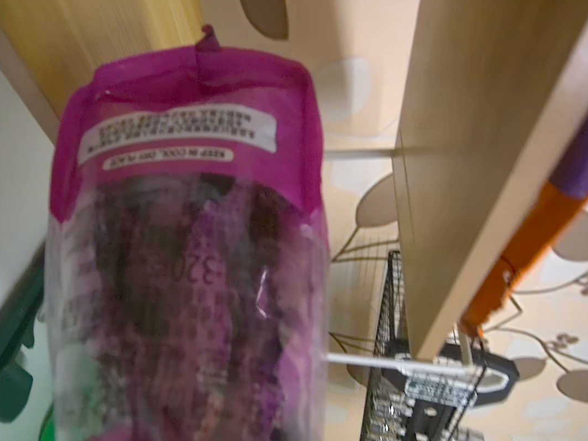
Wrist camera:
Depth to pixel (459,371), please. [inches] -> It's roughly 10.8 inches from the lens.
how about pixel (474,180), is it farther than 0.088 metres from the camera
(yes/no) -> Yes
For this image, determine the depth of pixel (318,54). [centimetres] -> 42.6 centimetres.
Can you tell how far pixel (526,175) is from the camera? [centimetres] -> Estimated at 14.1 centimetres.
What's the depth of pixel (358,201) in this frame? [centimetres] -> Looks like 51.9 centimetres.
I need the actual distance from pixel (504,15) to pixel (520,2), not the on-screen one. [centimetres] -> They're about 1.1 centimetres apart.
